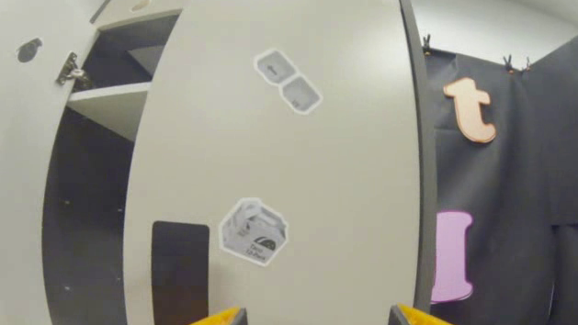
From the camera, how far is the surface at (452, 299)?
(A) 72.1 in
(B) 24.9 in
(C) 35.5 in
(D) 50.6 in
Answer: B
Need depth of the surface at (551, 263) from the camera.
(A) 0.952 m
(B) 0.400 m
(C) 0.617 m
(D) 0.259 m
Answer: C
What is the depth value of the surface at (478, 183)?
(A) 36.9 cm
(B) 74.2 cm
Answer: B
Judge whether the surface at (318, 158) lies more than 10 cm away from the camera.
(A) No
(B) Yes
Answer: B
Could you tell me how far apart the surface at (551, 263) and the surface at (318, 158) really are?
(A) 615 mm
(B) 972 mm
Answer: B
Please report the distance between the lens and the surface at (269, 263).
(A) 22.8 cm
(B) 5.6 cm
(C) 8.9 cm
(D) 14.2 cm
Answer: A
